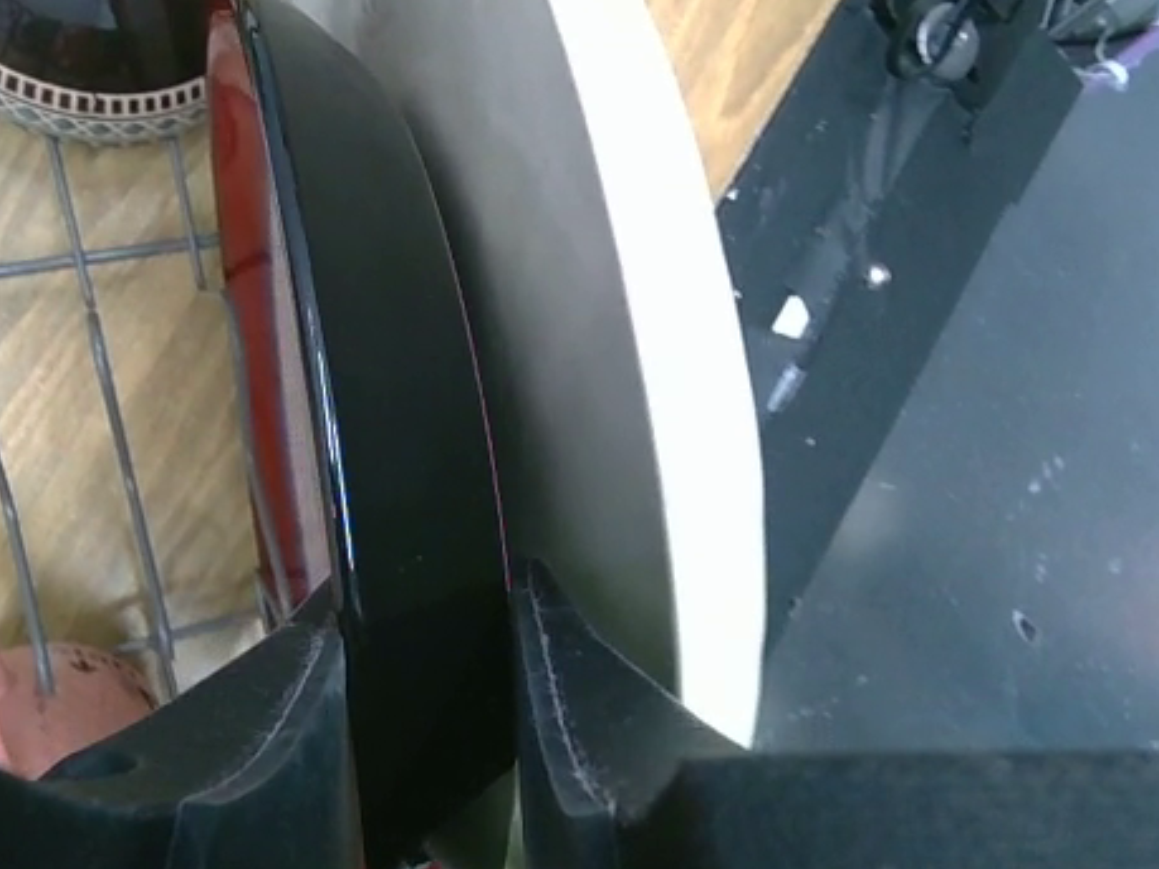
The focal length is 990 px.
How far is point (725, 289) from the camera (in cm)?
10.0
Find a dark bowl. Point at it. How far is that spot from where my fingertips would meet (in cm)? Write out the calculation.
Where the fingertips would meet: pixel (446, 574), depth: about 14.9 cm
Dark bowl: pixel (367, 423), depth: about 11.2 cm
Forward = object depth - fingertip depth = 11.2 - 14.9 = -3.7 cm
Right of the fingertips: about -0.7 cm
Down from the fingertips: about -2.2 cm
Distance = sqrt(forward^2 + right^2 + down^2) = sqrt((-3.7)^2 + (-0.7)^2 + (-2.2)^2) = 4.4 cm
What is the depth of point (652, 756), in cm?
7.5
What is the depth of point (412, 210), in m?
0.125
